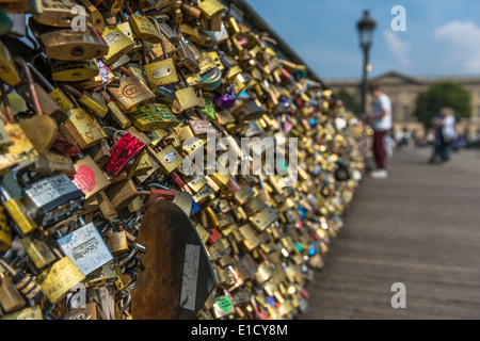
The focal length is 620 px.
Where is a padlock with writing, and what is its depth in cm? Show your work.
Pixel: (51, 198)
Opposite edges: (25, 197), (83, 199)
Apparent size = sqrt((83 - 25)**2 + (199 - 197)**2) = 58 px
Physical size ~ 4.2 cm
Depth = focal length * physical size / apparent size = 620 * 4.2 / 58 = 44.9 cm
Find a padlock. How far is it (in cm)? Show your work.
Pixel: (69, 42)
Opposite edges: (33, 34), (108, 50)
Apparent size = sqrt((108 - 33)**2 + (50 - 34)**2) = 77 px
Physical size ~ 5.6 cm
Depth = focal length * physical size / apparent size = 620 * 5.6 / 77 = 45.1 cm
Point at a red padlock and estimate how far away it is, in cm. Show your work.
Pixel: (125, 153)
Opposite edges: (110, 172), (137, 139)
Apparent size = sqrt((137 - 110)**2 + (172 - 139)**2) = 43 px
Physical size ~ 3.6 cm
Depth = focal length * physical size / apparent size = 620 * 3.6 / 43 = 51.9 cm
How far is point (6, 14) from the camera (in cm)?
41.4
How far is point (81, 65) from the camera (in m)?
0.477
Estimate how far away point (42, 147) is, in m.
0.432
